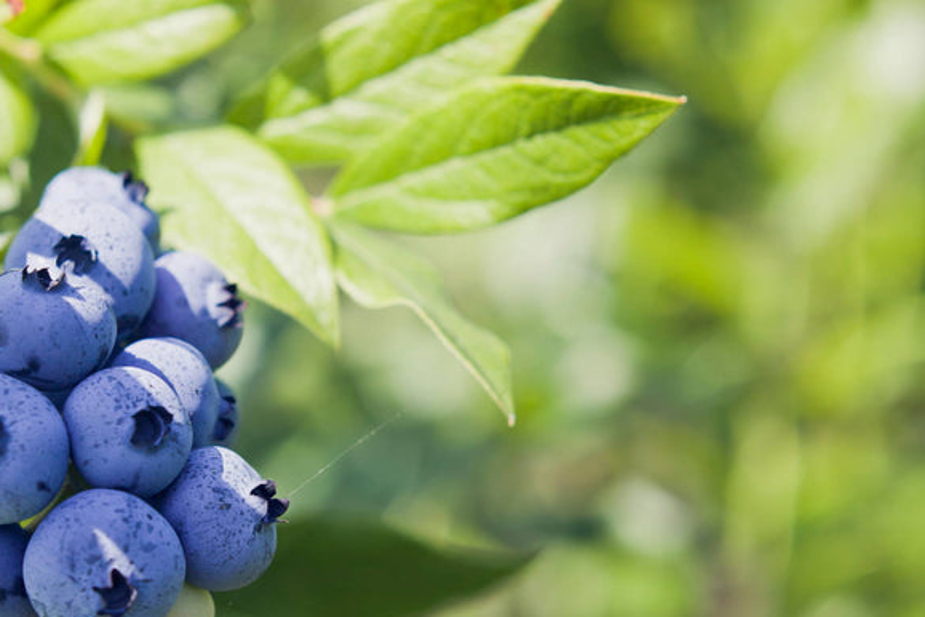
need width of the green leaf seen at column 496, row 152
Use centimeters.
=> 1.5
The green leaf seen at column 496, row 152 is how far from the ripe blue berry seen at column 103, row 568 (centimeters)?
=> 7.2
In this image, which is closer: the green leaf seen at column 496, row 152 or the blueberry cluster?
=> blueberry cluster
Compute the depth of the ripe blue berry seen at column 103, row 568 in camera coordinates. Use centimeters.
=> 14.0
